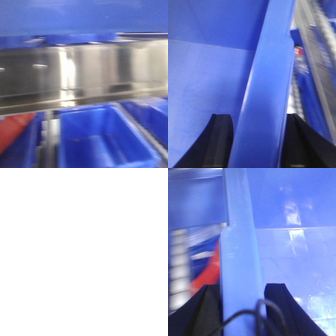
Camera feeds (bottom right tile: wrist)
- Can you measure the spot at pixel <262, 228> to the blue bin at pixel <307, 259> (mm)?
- It's about 94 millimetres.
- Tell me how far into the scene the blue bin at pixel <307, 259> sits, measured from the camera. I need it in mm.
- I'd say 308 millimetres.
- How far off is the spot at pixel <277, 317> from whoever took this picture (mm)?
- Roughly 80 millimetres from the viewpoint.
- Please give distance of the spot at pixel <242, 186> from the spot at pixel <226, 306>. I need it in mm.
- 83 millimetres or so.
